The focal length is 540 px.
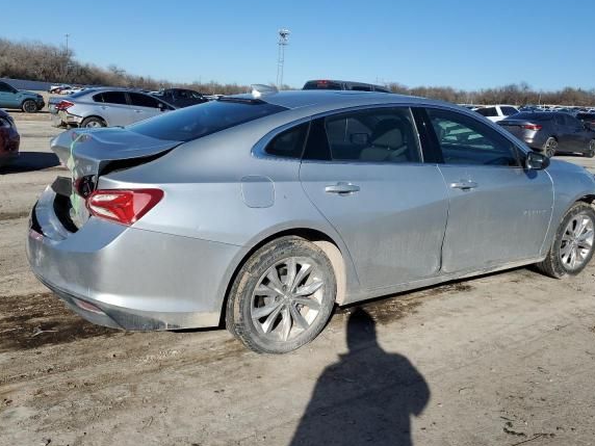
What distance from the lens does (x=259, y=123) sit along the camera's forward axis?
3.41 m

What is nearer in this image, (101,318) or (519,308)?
(101,318)

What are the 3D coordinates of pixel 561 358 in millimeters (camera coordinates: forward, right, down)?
(3594, 1758, 901)

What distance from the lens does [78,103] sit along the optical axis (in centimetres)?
1520

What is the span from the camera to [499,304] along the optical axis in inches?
176

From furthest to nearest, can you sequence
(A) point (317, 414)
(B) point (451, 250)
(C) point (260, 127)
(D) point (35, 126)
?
(D) point (35, 126) > (B) point (451, 250) > (C) point (260, 127) > (A) point (317, 414)

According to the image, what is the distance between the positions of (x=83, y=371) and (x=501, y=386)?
2443mm

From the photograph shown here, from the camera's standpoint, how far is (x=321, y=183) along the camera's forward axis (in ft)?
11.2

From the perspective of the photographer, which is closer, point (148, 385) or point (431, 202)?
point (148, 385)

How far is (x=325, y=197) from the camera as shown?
3411mm

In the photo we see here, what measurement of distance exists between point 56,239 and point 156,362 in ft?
3.07

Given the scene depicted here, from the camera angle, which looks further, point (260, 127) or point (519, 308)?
point (519, 308)

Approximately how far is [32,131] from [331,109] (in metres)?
17.4

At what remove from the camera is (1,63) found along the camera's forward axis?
240ft

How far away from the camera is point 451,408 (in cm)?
296

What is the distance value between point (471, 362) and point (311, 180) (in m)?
1.56

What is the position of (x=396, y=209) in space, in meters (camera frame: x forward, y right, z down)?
(3.69, 0.68, -0.09)

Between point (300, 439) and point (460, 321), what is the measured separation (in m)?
1.89

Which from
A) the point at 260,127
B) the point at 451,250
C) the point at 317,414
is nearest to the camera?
the point at 317,414

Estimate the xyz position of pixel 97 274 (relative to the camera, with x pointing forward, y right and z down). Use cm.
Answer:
(292, -107, 28)

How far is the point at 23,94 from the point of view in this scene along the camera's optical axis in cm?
2966

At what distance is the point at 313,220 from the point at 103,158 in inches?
49.9

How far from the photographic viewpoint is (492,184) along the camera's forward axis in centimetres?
427
